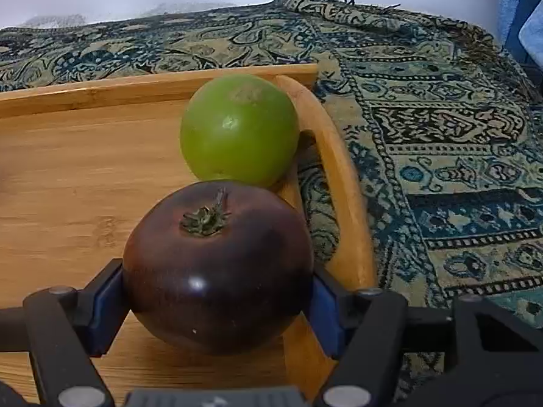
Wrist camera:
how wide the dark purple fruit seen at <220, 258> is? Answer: 5.3 cm
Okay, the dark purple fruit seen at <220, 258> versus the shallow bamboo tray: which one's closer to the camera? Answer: the dark purple fruit
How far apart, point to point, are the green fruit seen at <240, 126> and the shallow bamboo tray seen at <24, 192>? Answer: 13.7 cm
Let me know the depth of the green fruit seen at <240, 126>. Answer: 20.2 cm
